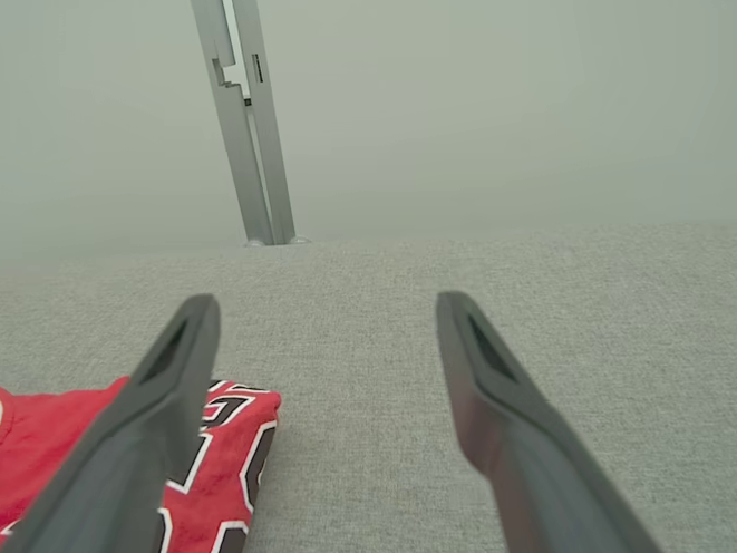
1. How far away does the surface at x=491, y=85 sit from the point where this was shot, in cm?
~69.5 cm
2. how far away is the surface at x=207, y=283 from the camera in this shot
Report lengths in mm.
~433 mm
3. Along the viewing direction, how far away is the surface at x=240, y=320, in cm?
~37.5 cm
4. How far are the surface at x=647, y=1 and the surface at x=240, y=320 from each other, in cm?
~59.3 cm
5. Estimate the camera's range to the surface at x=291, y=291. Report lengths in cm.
~41.1 cm
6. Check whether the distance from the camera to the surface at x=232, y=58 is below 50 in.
Yes
